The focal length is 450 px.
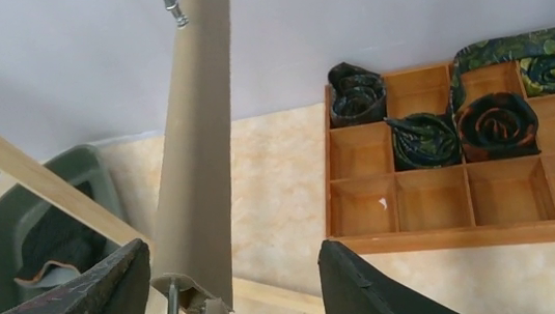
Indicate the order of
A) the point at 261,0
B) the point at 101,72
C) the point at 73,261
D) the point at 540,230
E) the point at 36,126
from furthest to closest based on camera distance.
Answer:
1. the point at 36,126
2. the point at 101,72
3. the point at 73,261
4. the point at 261,0
5. the point at 540,230

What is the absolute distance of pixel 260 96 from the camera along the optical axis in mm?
748

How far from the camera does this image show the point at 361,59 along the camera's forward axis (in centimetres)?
67.6

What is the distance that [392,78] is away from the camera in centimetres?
67.8

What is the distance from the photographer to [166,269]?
0.352 ft

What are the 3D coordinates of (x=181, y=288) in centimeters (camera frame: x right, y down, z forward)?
(-2.4, 3.3, 10.9)

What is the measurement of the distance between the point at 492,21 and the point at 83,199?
1.822 ft

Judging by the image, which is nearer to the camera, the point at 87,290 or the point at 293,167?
the point at 87,290

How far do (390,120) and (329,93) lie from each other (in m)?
0.131

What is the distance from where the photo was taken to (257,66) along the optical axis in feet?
2.280

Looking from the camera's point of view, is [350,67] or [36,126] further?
[36,126]

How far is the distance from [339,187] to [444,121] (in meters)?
0.155

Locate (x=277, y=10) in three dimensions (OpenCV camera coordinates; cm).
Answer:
(-0.1, -19.4, 61.1)

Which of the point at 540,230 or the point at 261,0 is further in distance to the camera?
the point at 261,0

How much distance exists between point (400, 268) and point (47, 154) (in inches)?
29.11

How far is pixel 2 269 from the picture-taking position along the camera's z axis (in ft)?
2.373

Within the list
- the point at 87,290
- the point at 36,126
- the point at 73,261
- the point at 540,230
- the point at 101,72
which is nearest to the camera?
the point at 87,290

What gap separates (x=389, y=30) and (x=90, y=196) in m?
0.577

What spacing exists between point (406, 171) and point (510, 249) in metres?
0.151

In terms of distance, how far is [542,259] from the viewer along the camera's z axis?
0.522 metres

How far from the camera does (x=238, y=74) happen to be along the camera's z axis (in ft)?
2.318

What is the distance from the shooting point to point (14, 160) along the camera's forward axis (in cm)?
37.9

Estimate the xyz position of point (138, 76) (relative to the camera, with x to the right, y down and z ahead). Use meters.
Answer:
(-0.225, -0.130, 0.720)
